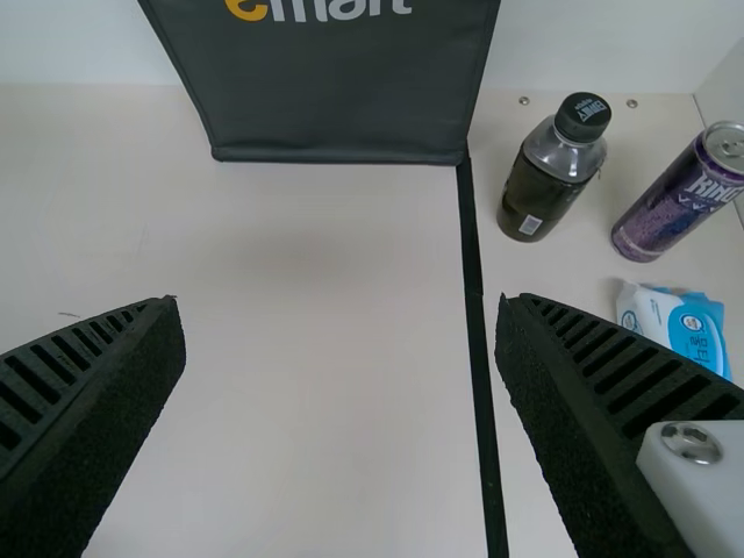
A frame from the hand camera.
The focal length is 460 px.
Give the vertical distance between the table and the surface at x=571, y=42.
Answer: Its height is 72 mm.
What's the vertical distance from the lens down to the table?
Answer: It's 438 mm up.
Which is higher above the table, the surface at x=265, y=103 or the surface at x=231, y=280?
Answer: It's the surface at x=265, y=103.
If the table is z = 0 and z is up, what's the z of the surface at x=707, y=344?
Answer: It's 51 mm up.
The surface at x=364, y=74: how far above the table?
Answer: Its height is 124 mm.
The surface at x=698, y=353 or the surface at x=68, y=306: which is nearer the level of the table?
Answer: It's the surface at x=68, y=306.
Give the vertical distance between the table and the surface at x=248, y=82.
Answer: It's 111 mm up.
